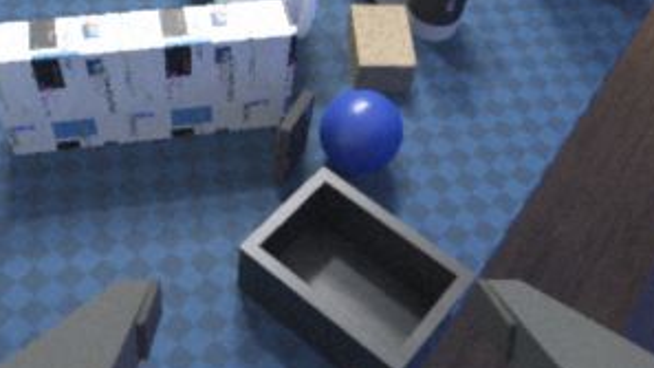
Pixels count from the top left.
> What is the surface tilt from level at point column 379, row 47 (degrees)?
0 deg
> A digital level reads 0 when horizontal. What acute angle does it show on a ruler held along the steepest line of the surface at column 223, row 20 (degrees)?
0 deg
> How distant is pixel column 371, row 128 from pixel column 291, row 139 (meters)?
0.051 m
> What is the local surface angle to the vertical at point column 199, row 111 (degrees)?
0 deg
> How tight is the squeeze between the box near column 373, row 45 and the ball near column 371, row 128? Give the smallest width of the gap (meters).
0.035 m
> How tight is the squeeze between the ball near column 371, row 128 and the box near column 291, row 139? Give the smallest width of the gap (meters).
0.007 m
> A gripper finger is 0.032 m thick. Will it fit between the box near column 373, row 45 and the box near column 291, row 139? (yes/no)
yes
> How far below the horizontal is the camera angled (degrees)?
54 deg
